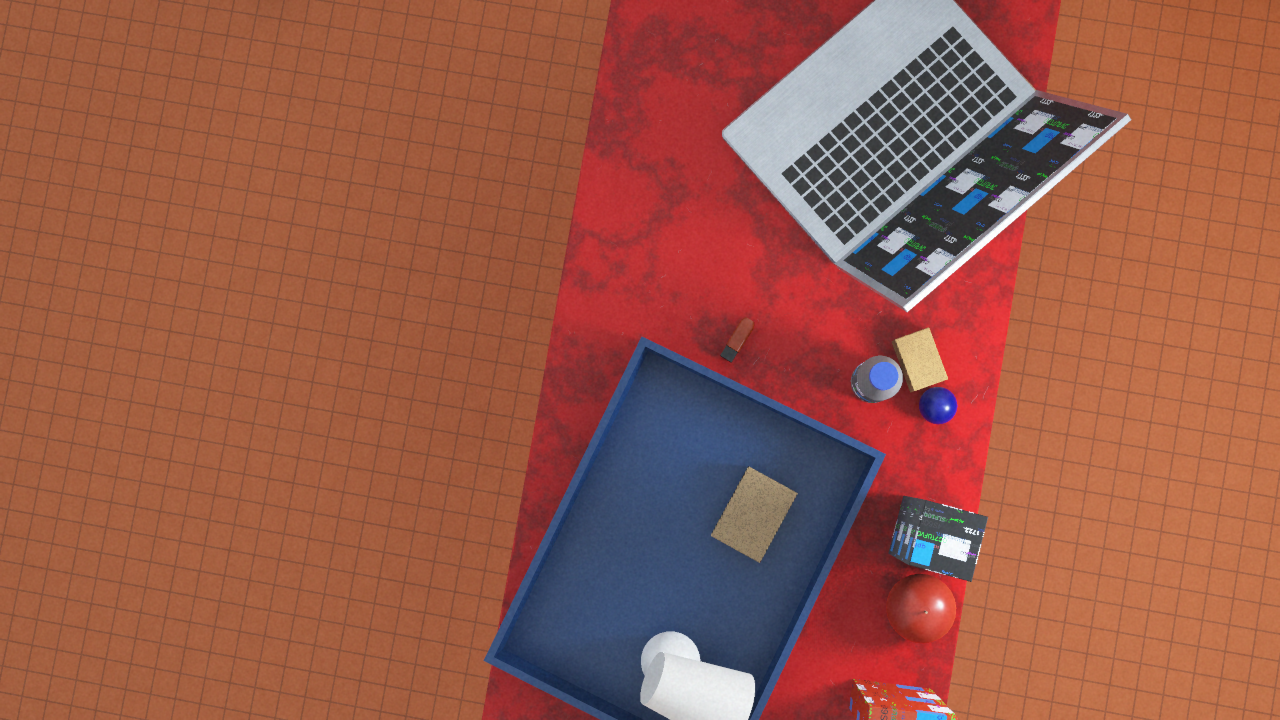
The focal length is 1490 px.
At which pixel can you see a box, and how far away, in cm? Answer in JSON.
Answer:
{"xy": [938, 537], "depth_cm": 152.1}

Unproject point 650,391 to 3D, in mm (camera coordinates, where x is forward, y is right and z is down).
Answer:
(1731, 12, 37)

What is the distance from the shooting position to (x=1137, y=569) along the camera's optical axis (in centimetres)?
234.4

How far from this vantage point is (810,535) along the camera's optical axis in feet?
5.612

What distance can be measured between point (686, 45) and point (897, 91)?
253 millimetres

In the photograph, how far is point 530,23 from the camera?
2.455 meters

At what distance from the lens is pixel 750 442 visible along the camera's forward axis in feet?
5.647

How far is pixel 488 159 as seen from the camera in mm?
2443

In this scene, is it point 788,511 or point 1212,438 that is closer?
point 788,511

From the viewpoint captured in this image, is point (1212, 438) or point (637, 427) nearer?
point (637, 427)

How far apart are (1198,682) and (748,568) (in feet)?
3.294

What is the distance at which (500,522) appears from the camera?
94.59 inches

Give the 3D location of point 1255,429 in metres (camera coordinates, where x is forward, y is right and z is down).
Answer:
(2.349, 0.970, 0.110)

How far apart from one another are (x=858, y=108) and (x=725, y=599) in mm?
588

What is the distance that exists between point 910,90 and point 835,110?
89mm

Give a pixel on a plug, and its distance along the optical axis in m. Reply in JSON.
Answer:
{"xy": [738, 339], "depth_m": 1.718}

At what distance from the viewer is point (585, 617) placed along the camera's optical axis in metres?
1.718

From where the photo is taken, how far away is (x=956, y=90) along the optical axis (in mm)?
1726

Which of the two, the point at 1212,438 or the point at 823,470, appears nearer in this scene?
the point at 823,470
